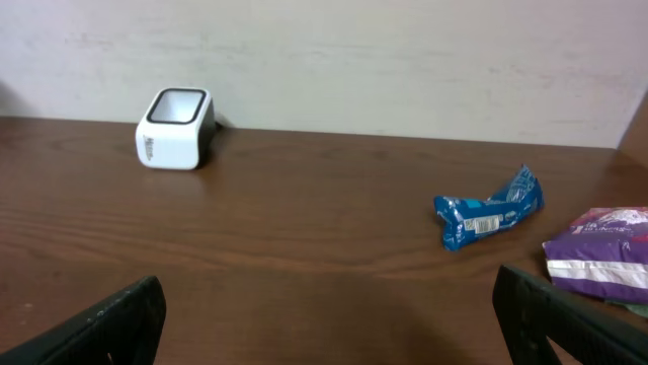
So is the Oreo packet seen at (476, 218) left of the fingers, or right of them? Right
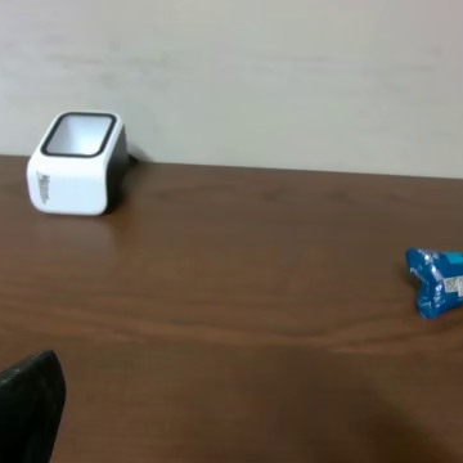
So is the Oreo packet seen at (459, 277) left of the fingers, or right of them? Right
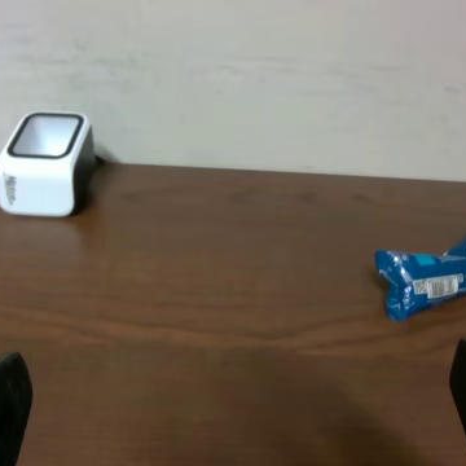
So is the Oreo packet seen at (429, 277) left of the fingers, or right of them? Right
